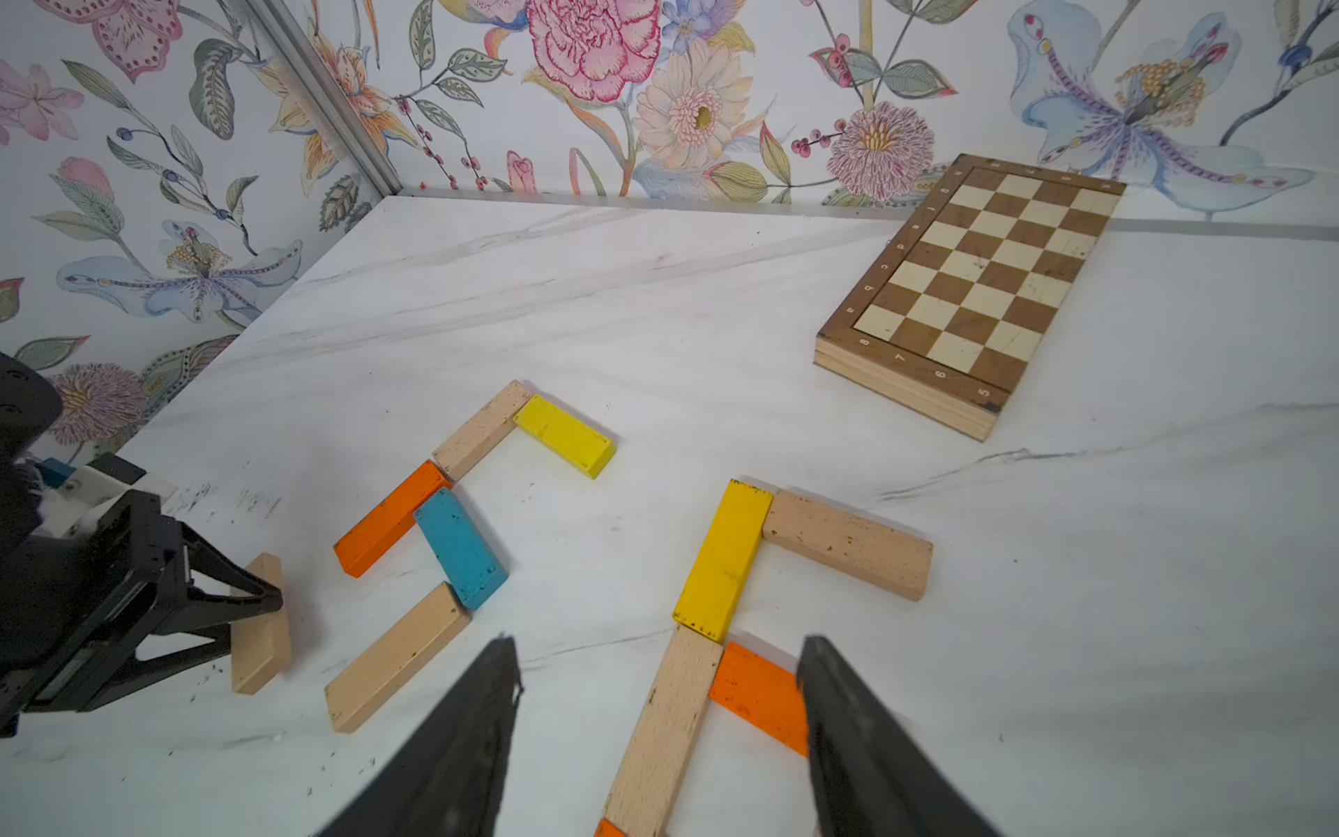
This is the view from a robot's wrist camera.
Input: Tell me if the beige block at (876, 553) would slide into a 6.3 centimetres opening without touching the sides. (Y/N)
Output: Y.
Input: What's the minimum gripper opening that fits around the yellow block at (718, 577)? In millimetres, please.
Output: 31 millimetres or so.
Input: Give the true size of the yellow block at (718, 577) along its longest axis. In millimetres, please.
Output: I'd say 89 millimetres.
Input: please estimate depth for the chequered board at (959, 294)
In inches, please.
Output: 13.2 inches.
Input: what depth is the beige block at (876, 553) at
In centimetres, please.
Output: Looks like 26.6 centimetres.
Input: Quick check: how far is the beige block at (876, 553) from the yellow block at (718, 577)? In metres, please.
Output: 0.090 metres or so.
